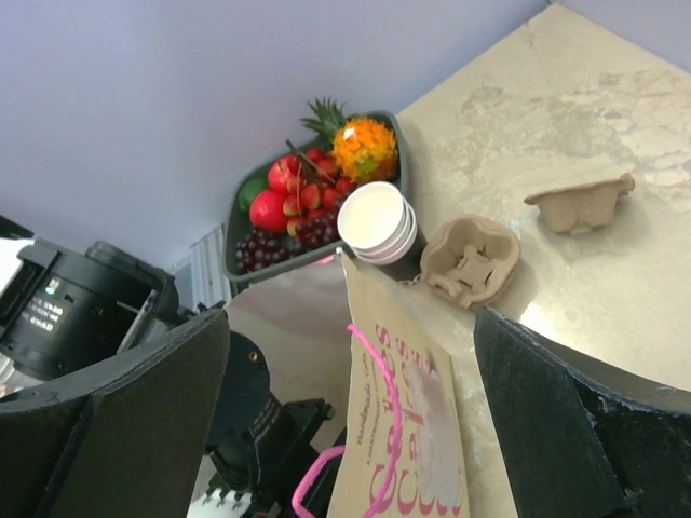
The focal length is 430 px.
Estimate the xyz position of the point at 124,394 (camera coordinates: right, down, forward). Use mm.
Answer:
(-45, 25, 82)

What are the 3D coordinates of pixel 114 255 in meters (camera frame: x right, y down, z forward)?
(-0.144, -0.006, 0.254)

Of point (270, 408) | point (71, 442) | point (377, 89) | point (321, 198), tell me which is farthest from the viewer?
point (377, 89)

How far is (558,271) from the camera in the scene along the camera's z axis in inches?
19.63

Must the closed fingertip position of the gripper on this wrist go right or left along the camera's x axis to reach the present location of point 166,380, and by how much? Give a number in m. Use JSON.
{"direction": "left", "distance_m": 0.043}

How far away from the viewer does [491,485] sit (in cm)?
43.2

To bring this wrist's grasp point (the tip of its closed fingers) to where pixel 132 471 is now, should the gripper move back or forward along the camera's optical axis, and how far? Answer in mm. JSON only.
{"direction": "back", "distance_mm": 65}

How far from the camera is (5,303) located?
231mm

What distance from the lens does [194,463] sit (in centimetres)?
11.8

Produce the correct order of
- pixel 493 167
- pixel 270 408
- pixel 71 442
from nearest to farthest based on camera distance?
pixel 71 442, pixel 270 408, pixel 493 167

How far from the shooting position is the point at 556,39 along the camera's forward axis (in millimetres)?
667

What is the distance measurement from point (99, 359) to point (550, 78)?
0.685 m

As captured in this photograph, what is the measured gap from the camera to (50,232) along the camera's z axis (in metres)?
0.788

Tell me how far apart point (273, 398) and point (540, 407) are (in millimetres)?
226

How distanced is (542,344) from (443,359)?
0.381 metres

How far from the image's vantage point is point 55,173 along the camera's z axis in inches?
27.97

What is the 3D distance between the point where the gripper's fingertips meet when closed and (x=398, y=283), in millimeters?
462

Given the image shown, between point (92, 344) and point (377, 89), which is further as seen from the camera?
point (377, 89)

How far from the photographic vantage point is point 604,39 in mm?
621

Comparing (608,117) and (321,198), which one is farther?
(321,198)

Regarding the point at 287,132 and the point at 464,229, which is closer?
the point at 464,229

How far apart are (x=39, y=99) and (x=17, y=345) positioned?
0.572m

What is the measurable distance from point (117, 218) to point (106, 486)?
85.0cm

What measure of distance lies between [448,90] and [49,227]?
2.526ft

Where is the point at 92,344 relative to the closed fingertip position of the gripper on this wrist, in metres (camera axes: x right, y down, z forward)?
(-0.144, 0.026, 0.085)

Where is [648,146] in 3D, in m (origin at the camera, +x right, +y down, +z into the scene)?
(0.360, -0.146, 0.513)

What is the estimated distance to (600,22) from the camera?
2.077 ft
